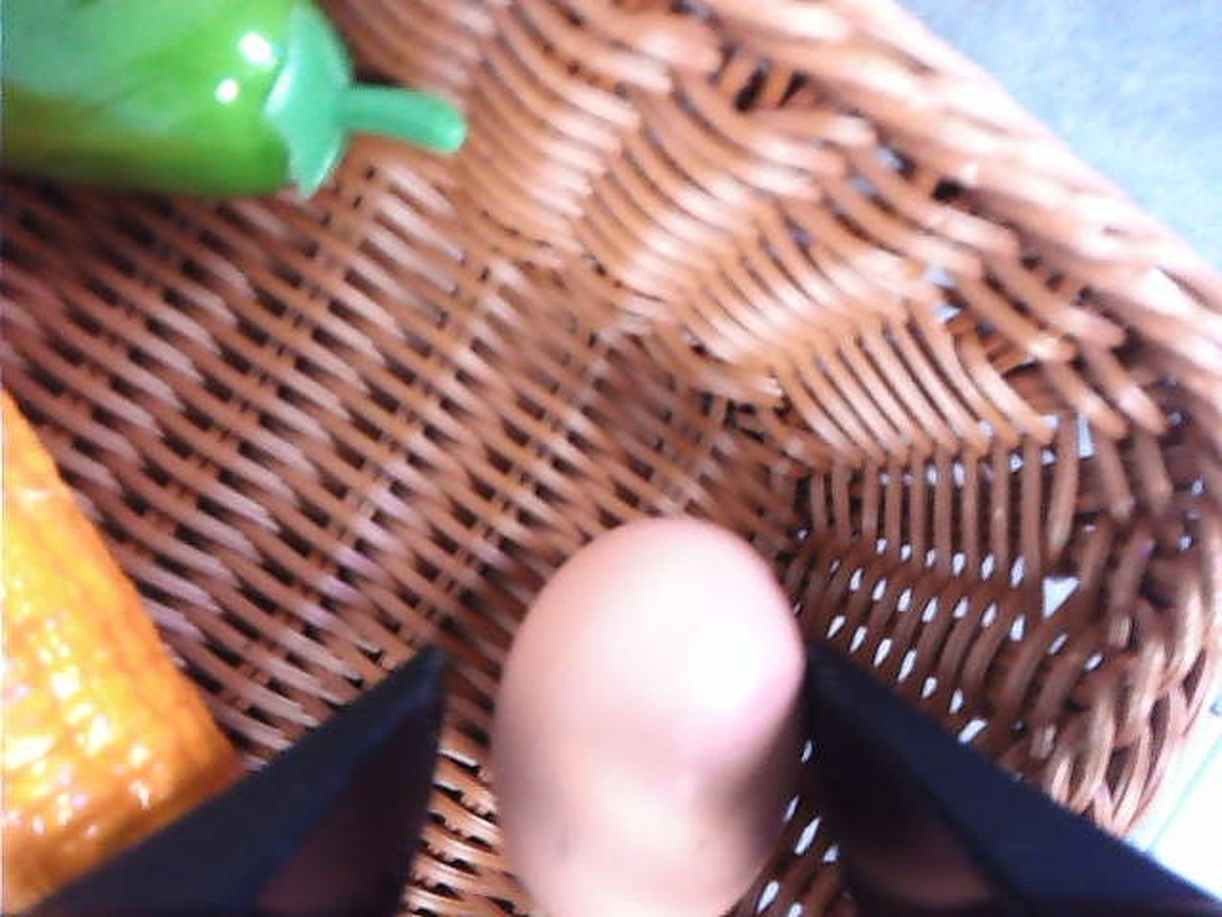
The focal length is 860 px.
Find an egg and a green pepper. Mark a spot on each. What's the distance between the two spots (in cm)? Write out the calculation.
Egg: at (646, 734), depth ≈ 10.4 cm
Green pepper: at (180, 96), depth ≈ 10.1 cm
Difference in the image plane ≈ 9.3 cm
Depth difference = 10.4 - 10.1 = 0.3 cm
Straight-line distance = √(difference in the image plane² + depth difference²) = √(9.3² + 0.3²) = 9.3 cm
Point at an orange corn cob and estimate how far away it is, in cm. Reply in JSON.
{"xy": [117, 746], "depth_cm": 10.4}
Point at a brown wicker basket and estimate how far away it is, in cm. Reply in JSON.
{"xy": [749, 266], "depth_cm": 12.6}
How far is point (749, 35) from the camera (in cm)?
9.3
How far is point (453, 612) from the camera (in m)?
0.14
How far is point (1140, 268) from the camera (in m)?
0.10
